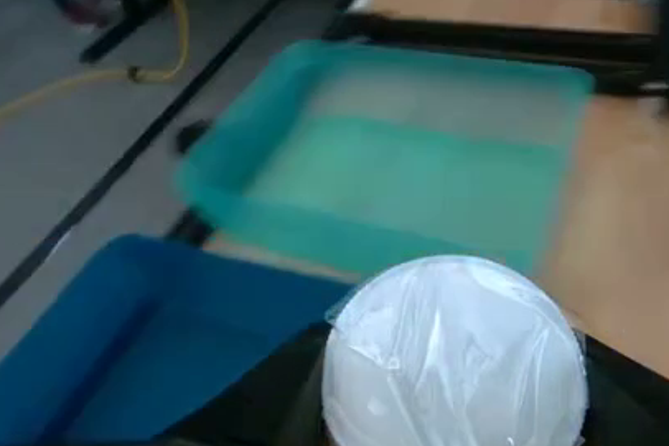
the teal-green bin - width (centimetres): 27.6
camera range to the teal-green bin (centimetres): 45.6
